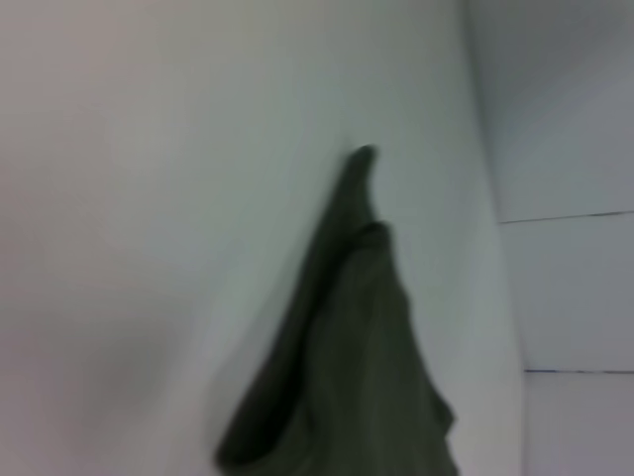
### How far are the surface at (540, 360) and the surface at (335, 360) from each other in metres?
1.016 m.

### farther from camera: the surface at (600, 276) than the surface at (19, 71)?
Yes.

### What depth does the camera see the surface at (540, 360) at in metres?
1.186 m.

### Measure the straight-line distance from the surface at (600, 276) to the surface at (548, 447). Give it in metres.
0.319 m.

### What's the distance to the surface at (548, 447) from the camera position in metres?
1.081 m.

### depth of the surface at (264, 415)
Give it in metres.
0.255 m.

